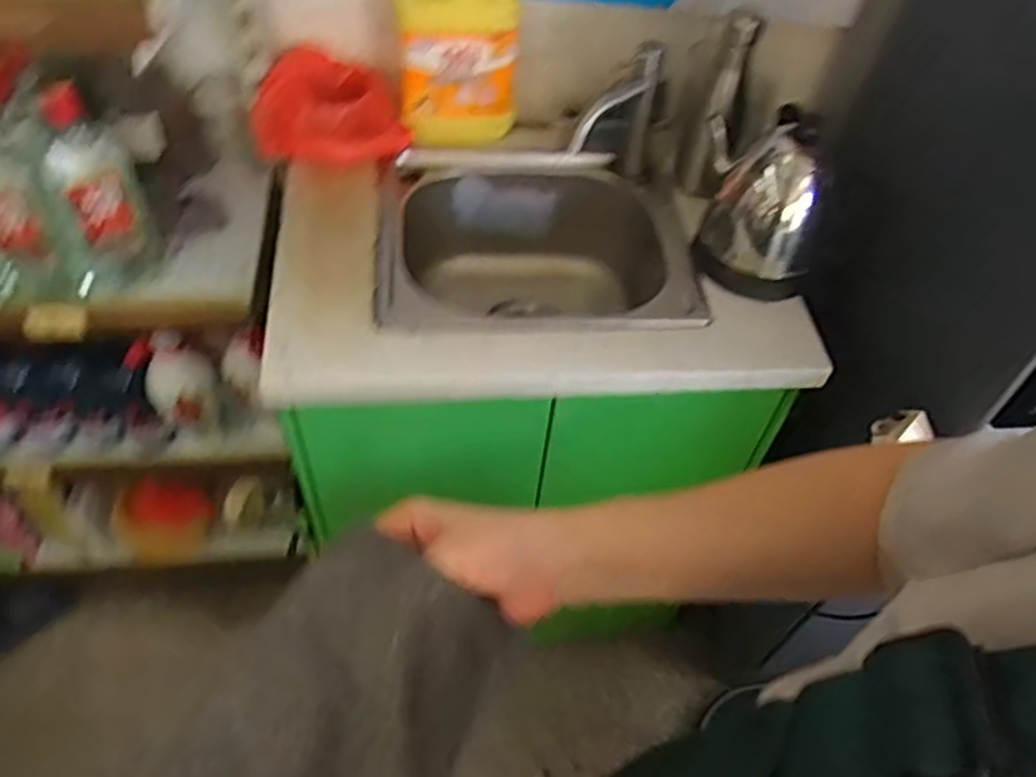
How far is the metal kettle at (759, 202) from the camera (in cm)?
87.0
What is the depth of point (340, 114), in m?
0.96
